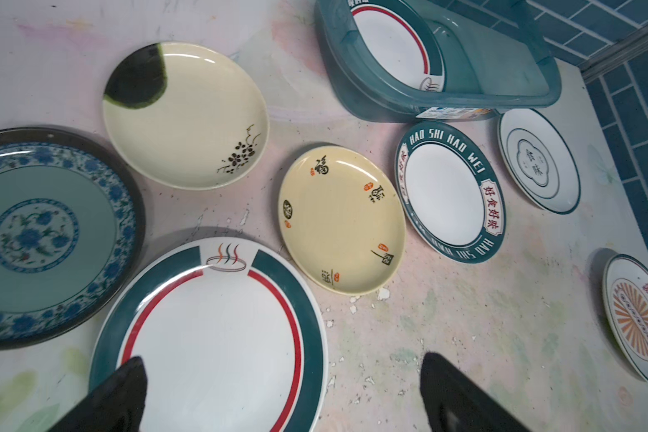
Prompt: How far forward, along the gripper's axis, is the blue patterned plate seen at [17, 234] from the tips of the jaws? No need to be exact.
Response: Looks like 4 inches.

Prompt: In image terms, is the loose plate seen at [218, 330] left of the end effector? Return a boolean.
Response: true

Prompt: Looking at the gripper, is the blue patterned plate seen at [17, 234] off to its left or its right?
Response: Left.

Prompt: Would the loose plate seen at [218, 330] remain out ahead of the end effector after it moves 2 inches forward? Return a boolean.
Response: true

